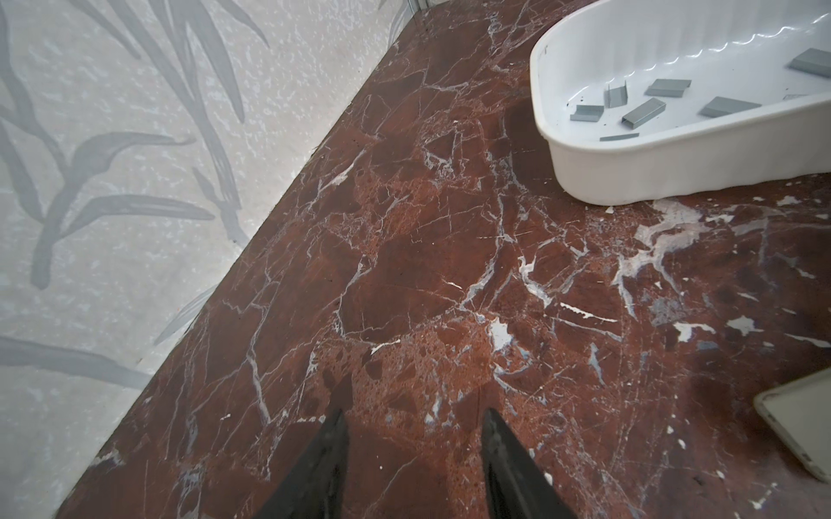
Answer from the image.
- How far do I shift left or right to line up with the white tray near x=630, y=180?
- 0.137 m to the right
- Is the staples within a radius of 0.7 m around the gripper fingertips? Return a boolean.
- true
- how much further does the gripper need to advance to be level with the white tray
- 0.120 m
